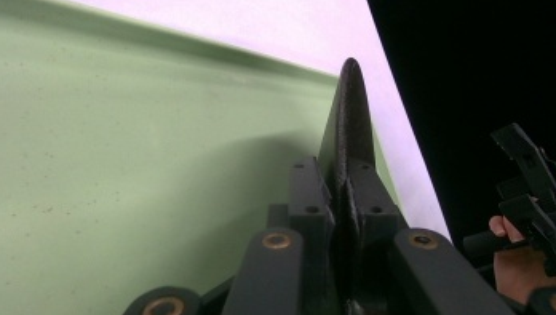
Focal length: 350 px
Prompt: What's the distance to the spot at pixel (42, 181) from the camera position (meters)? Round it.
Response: The depth is 0.11 meters.

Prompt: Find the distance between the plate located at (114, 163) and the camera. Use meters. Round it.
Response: It's 0.13 meters away.

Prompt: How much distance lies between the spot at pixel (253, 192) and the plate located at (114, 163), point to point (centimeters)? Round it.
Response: Best guess: 8 centimeters.

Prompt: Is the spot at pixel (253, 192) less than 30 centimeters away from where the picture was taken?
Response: Yes.

